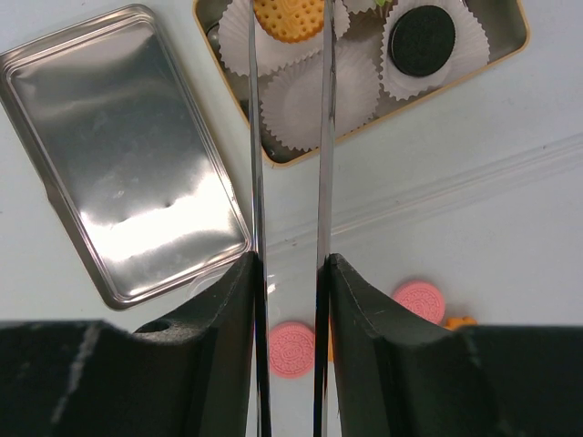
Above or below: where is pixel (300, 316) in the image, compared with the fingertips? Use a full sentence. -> In the image, pixel (300, 316) is below the fingertips.
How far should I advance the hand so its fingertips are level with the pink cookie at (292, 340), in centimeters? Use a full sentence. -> The fingertips would draw even with the pink cookie at (292, 340) after a forward move of 2.1cm.
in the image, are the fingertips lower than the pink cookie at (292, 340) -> No.
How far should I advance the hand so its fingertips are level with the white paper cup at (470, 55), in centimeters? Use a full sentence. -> The fingertips would draw even with the white paper cup at (470, 55) after a forward move of 16.6cm.
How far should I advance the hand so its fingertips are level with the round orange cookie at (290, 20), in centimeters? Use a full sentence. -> The fingertips would draw even with the round orange cookie at (290, 20) after a forward move of 14.7cm.
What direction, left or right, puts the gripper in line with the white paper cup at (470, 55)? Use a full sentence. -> For alignment with the white paper cup at (470, 55), the direction of travel is right.
